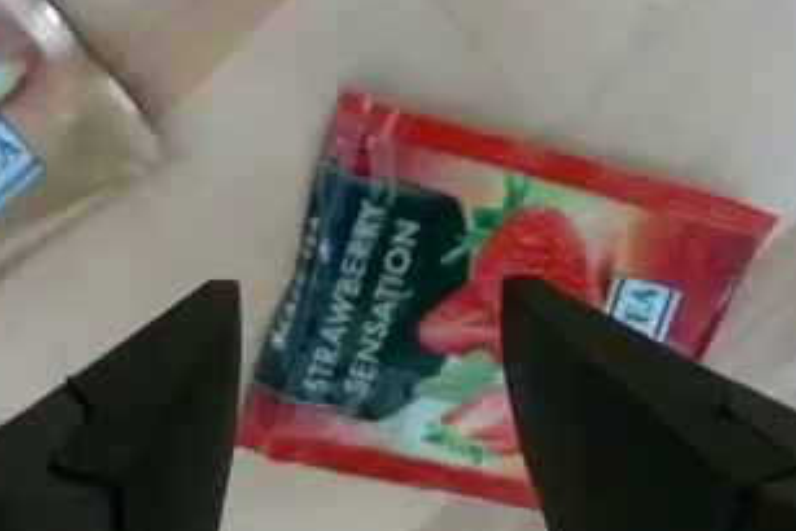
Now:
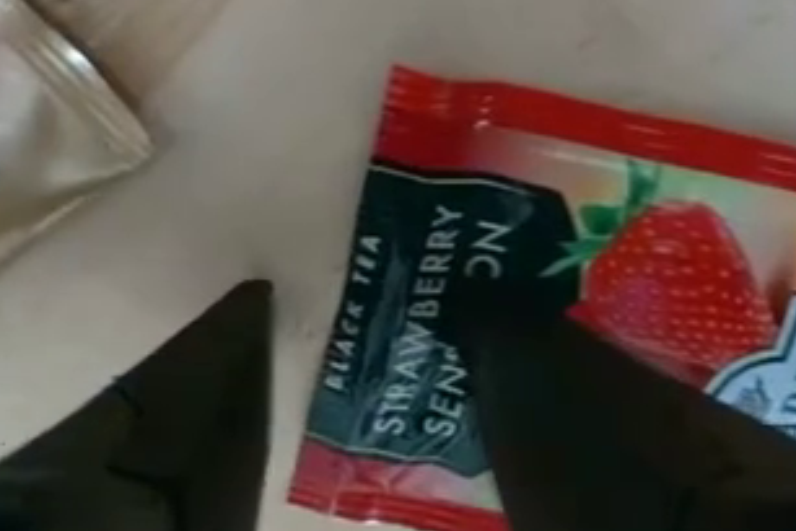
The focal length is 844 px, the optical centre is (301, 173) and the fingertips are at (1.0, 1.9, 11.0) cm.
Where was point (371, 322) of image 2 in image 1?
[308, 292]
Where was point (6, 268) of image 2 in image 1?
[46, 242]
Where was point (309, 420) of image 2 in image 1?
[256, 370]
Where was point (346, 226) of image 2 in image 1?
[299, 214]
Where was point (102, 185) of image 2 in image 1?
[124, 181]
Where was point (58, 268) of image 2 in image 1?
[86, 244]
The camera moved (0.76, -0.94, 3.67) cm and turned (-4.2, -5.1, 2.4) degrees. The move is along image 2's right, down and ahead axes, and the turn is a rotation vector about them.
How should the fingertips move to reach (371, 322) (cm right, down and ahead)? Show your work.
Same point in image 1: (308, 292)
Lens distortion: small
With the camera's turn undone = (308, 292) rotated by (4.2, 5.1, -2.4) degrees = (387, 228)
Parallax in y = 228 − 322 = -94 px
Pixels from centre = 228 − 173 = 55 px
Depth = (focal length × move down − pixels from centre × move ahead) / parallax = (844 × (-0.94) − 55 × 3.67) / (-94) = (-793.36 − 201.85) / (-94) = -995.21 / (-94) = 10.6 cm
Right of the camera = (x − centre x) × depth / focal length = (371 − 301) × 10.6 / 844 = 0.9 cm
Down from the camera = (y − centre y) × depth / focal length = (322 − 173) × 10.6 / 844 = 1.9 cm
Offset = (right, down, depth) − fingertips = (0.9, 1.9, 10.6) − (1.0, 1.9, 11.0) = (-0.1, 0.0, -0.4) cm
Is that point where the fingertips would close? yes
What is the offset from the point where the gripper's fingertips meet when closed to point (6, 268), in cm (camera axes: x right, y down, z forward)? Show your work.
Same point in image 1: (46, 242)
Lens distortion: small
With the camera's turn undone = (46, 242) rotated by (4.2, 5.1, -2.4) degrees = (129, 188)
Parallax in x = 129 − 6 = 123 px
Pixels from centre = 129 − 301 = -172 px
Depth = (focal length × move right − pixels from centre × move ahead) / parallax = (844 × 0.76 − (-172) × 3.67) / 123 = (641.44 − (-631.24)) / 123 = 1272.68 / 123 = 10.3 cm
Right of the camera = (x − centre x) × depth / focal length = (6 − 301) × 10.3 / 844 = -3.6 cm
Down from the camera = (y − centre y) × depth / focal length = (268 − 173) × 10.3 / 844 = 1.2 cm
Offset = (right, down, depth) − fingertips = (-3.6, 1.2, 10.3) − (1.0, 1.9, 11.0) = (-4.6, -0.7, -0.7) cm
Is that point where the fingertips would close? maybe
